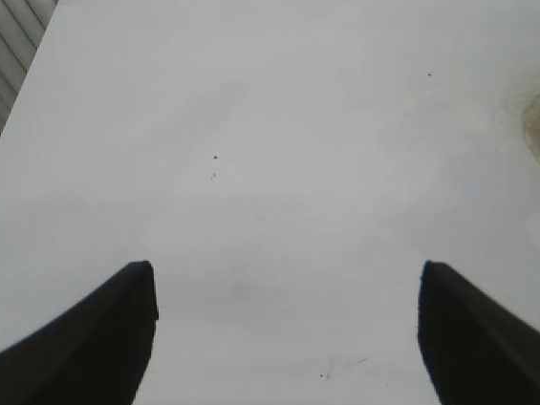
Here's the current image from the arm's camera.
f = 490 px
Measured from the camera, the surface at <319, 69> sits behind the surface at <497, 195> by 89 millimetres.
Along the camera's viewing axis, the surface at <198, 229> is 391 millimetres out.
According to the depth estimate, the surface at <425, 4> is 533 millimetres from the camera.
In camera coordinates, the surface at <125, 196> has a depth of 410 millimetres.
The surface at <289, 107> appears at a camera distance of 457 millimetres.
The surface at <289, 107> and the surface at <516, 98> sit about 212 millimetres from each other.
